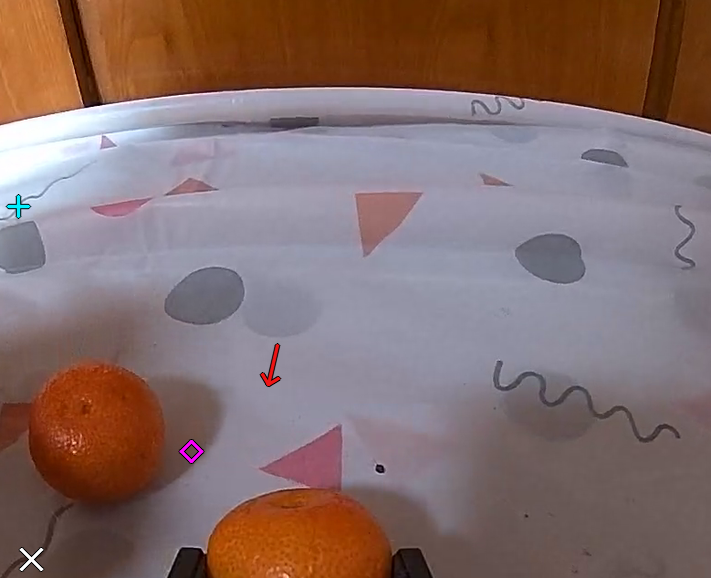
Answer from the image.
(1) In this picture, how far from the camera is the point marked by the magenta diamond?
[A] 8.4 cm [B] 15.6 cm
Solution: B
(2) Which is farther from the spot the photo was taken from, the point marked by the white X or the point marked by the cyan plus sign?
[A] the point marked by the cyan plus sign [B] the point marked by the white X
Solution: A
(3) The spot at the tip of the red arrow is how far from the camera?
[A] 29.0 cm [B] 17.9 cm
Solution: B
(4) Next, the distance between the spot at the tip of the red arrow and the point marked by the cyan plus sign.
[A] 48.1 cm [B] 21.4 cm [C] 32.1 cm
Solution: B
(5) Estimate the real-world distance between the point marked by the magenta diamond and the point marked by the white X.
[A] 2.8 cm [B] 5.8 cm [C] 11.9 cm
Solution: B
